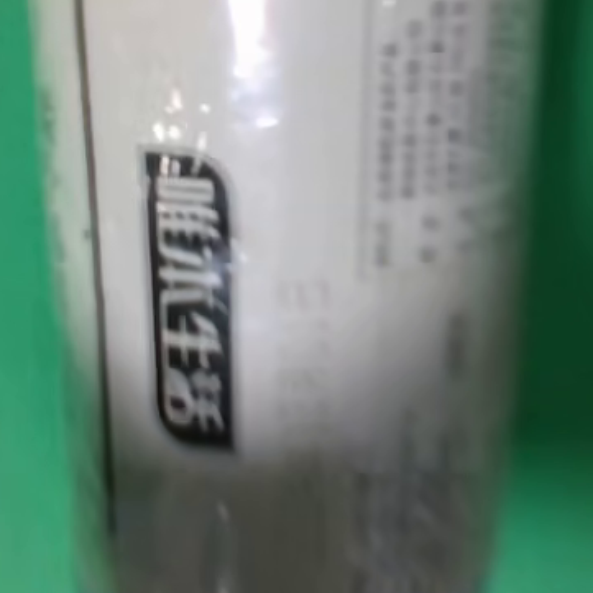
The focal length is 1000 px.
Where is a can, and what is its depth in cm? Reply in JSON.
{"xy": [296, 255], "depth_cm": 11.1}
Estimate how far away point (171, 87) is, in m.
0.106
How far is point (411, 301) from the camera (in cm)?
11.7
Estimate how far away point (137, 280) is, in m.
0.113
